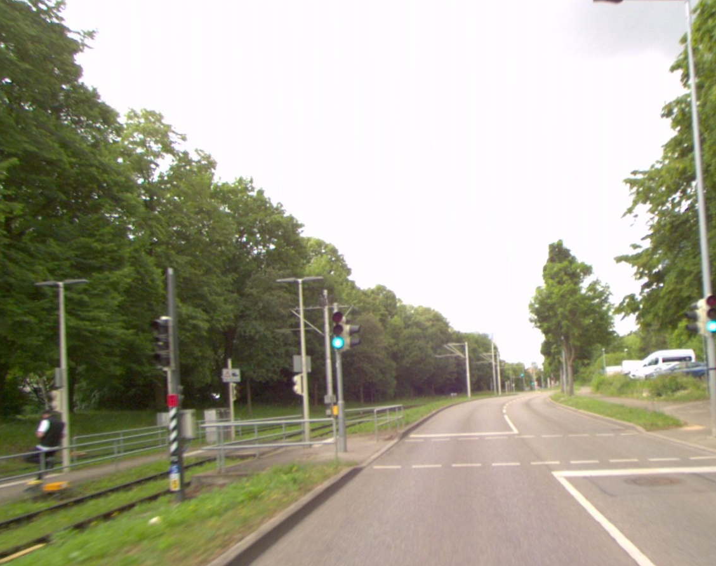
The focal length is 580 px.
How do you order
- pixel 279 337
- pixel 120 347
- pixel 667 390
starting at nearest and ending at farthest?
pixel 667 390 < pixel 120 347 < pixel 279 337

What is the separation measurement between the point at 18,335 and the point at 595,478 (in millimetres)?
22269

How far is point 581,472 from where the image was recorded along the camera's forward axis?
9.31m

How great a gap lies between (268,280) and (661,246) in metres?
30.0

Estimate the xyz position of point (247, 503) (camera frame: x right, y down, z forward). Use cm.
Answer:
(-133, 275, 722)

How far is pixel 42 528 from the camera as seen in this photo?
10328 mm

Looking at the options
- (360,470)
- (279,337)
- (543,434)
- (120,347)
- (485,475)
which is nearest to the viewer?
(485,475)

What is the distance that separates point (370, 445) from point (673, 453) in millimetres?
8220

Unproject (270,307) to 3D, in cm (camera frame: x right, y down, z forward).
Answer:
(-540, 177, 4032)

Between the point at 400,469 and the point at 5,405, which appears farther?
the point at 5,405

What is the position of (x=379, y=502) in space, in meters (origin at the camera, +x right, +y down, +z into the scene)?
(0.32, 3.06, 7.78)

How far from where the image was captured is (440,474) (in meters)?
9.84

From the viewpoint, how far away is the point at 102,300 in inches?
1024

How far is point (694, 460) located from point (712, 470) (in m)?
1.28

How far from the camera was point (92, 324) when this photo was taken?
83.9ft

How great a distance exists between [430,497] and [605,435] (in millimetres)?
9688

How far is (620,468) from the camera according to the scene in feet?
31.3

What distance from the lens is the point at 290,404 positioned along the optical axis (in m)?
51.3

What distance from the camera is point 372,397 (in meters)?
71.1

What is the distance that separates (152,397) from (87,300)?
749 inches

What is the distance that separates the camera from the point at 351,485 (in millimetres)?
9138

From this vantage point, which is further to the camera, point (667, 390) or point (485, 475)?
point (667, 390)
